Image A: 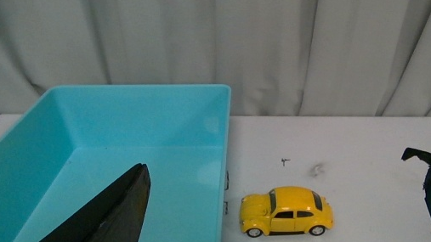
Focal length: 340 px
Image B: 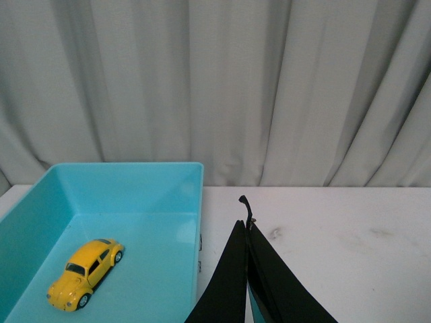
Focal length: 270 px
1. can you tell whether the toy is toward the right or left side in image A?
right
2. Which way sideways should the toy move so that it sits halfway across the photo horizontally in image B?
right
